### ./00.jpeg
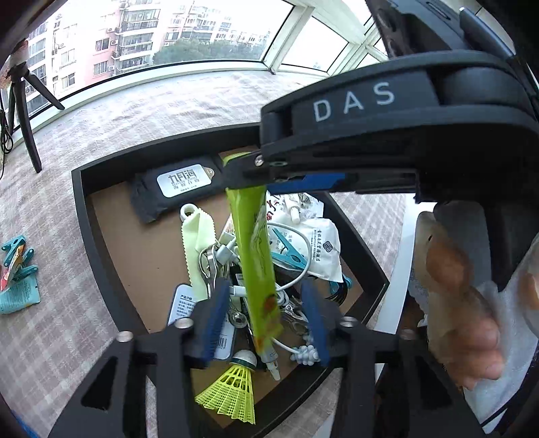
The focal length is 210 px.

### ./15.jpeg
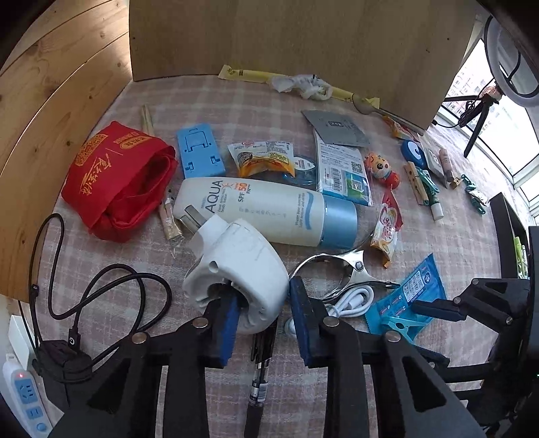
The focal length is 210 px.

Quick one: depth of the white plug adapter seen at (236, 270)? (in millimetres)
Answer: 98
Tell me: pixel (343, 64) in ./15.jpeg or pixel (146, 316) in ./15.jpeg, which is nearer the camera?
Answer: pixel (146, 316) in ./15.jpeg
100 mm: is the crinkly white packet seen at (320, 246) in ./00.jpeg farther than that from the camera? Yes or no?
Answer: Yes.
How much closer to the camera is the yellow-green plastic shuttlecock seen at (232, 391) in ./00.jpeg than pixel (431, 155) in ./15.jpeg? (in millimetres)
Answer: 95
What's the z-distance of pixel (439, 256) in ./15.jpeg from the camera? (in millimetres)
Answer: 187
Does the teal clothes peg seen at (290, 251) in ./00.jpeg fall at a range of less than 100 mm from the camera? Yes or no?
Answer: No.
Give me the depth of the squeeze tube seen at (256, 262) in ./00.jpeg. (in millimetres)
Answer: 131
